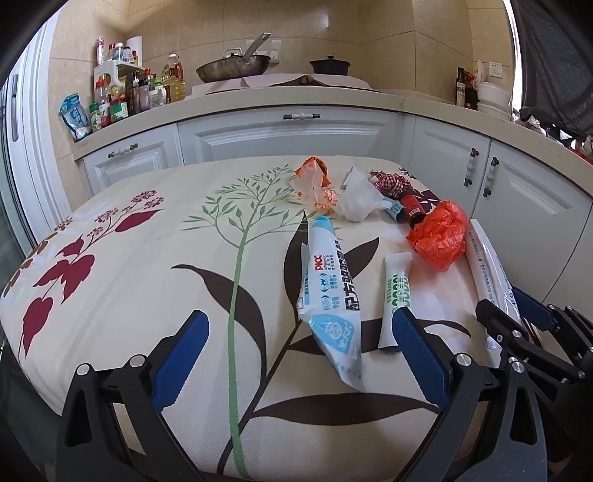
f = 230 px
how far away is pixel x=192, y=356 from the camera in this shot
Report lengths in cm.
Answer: 9.1 cm
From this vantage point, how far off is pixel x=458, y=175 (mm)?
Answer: 549 mm
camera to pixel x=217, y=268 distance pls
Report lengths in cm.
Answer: 18.3 cm
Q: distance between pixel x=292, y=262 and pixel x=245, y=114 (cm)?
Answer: 60.0 cm
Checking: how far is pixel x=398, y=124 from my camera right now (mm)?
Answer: 720 mm
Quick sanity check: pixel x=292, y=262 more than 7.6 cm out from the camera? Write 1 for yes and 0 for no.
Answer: 1
